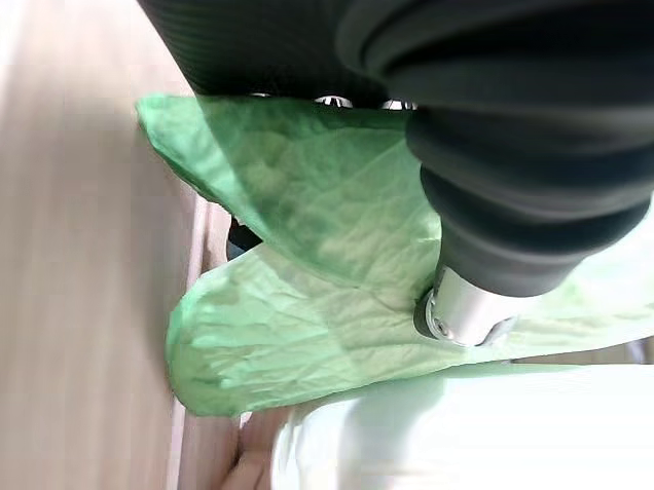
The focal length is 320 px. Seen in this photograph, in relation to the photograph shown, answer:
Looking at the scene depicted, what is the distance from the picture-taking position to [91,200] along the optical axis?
65 mm

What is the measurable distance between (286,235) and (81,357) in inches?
2.13

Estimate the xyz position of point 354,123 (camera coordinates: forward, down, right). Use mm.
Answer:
(88, -32, 7)

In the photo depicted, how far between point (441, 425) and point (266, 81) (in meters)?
0.114

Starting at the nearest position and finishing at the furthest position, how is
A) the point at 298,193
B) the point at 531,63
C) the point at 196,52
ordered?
the point at 531,63
the point at 196,52
the point at 298,193

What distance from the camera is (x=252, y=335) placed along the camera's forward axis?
0.102m

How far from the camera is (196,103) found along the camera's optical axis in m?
0.087

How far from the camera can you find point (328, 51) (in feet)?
0.209

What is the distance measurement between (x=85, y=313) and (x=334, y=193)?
0.198 ft

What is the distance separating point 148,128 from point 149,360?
0.200 feet

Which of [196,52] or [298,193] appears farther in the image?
[298,193]

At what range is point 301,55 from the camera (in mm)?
67

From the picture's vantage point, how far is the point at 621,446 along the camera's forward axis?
97 mm

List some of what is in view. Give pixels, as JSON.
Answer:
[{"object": "cabbage leaf", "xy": [307, 297]}]

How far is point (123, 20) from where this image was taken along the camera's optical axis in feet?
0.248

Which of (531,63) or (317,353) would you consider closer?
(531,63)

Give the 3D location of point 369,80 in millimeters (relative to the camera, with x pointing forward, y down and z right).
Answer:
(76, -37, 10)

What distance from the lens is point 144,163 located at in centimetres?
8.4
